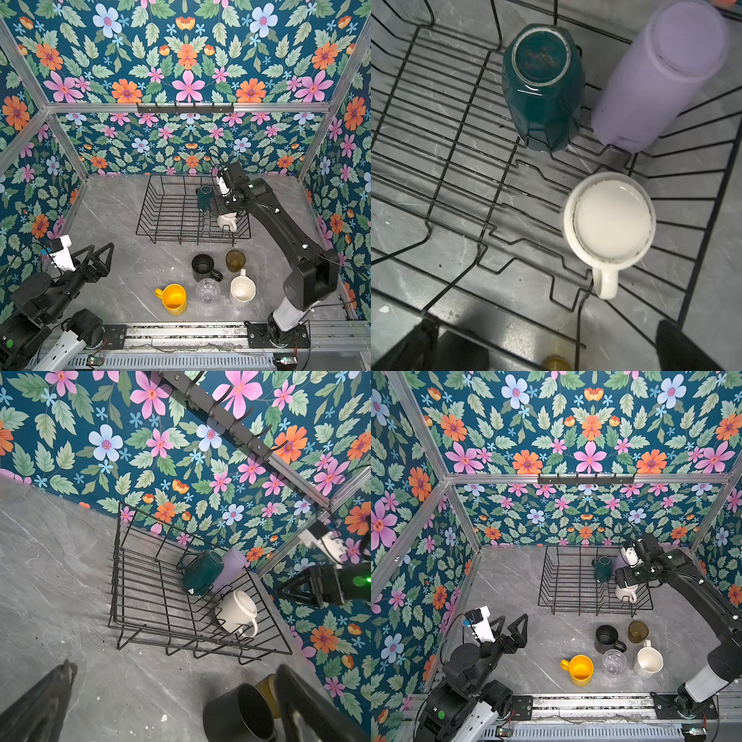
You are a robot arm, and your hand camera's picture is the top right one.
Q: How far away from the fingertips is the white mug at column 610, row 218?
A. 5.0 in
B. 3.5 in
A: A. 5.0 in
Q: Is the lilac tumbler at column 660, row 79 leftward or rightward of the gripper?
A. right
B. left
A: A. right
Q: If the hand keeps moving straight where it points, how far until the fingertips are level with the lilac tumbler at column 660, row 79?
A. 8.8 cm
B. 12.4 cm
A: B. 12.4 cm
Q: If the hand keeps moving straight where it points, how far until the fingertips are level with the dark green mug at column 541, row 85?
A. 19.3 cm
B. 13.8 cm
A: B. 13.8 cm
